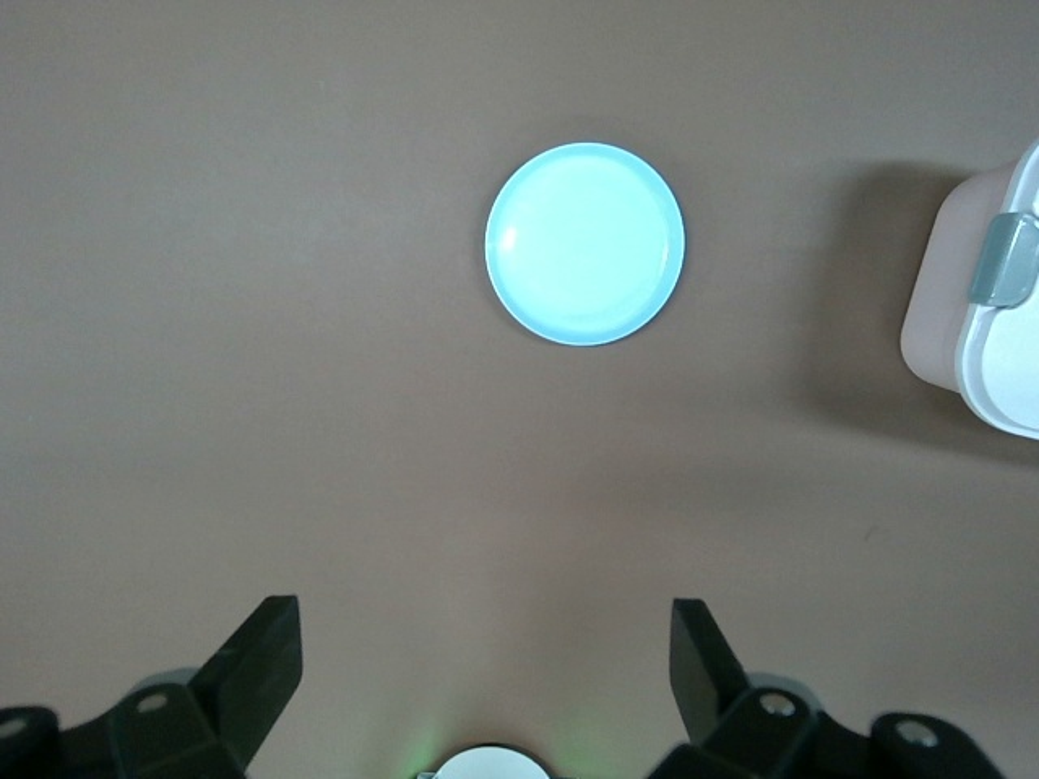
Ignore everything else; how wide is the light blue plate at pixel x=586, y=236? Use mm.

Somewhere near 185 mm.

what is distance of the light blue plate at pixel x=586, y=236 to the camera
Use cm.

I'd say 59.8 cm.

